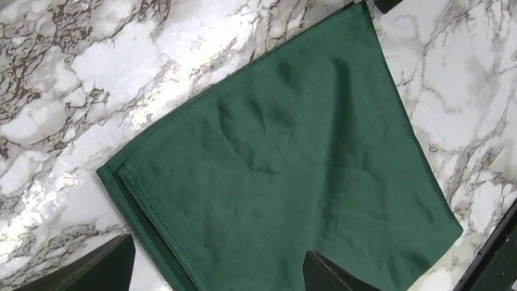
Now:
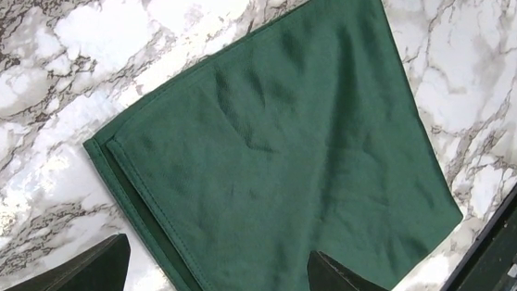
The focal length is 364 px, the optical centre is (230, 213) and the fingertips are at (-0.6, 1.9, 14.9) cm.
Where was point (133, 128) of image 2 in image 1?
[142, 156]
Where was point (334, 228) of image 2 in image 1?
[335, 244]
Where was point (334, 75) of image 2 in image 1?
[331, 99]
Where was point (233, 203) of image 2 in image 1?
[237, 223]
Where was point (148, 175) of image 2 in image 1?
[156, 199]
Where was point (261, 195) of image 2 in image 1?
[264, 214]
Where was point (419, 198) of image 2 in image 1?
[418, 214]
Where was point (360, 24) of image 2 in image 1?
[355, 51]
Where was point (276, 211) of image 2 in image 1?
[279, 230]
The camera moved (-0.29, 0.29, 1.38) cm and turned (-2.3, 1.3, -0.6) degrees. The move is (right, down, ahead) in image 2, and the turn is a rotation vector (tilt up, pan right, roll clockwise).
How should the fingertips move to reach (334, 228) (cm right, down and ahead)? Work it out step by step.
Match in image 1: (335, 244)
Lens distortion: small
With the camera's turn undone = (335, 244) rotated by (2.3, -1.3, 0.6) degrees = (326, 230)
Shift in x = 326 - 334 = -8 px, too small to triangulate
Estimated depth: about 29.4 cm
Right of the camera = (x - centre x) * depth / focal length = (334 - 230) * 29.4 / 364 = 8.4 cm
Down from the camera = (y - centre y) * depth / focal length = (228 - 213) * 29.4 / 364 = 1.2 cm
From the fingertips = (right, down, depth) - fingertips = (8.4, 1.2, 29.4) - (-0.6, 1.9, 14.9) = (9.0, -0.7, 14.5) cm
Between the fingers? no
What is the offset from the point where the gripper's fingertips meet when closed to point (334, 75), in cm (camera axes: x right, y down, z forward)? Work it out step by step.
Match in image 1: (331, 99)
Lens distortion: small
With the camera's turn undone = (331, 99) rotated by (2.3, -1.3, 0.6) degrees = (325, 85)
Shift in y = 85 - 75 = 10 px
Pixels from centre = 85 - 213 = -128 px
Depth = (focal length * move down - pixels from centre * move ahead) / shift = (364 * 0.29 - (-128) * 1.38) / 10 = (105.56 - (-176.64)) / 10 = 282.2 / 10 = 28.2 cm
Right of the camera = (x - centre x) * depth / focal length = (334 - 230) * 28.2 / 364 = 8.1 cm
Down from the camera = (y - centre y) * depth / focal length = (75 - 213) * 28.2 / 364 = -10.7 cm
From the fingertips = (right, down, depth) - fingertips = (8.1, -10.7, 28.2) - (-0.6, 1.9, 14.9) = (8.7, -12.6, 13.3) cm
Between the fingers? no
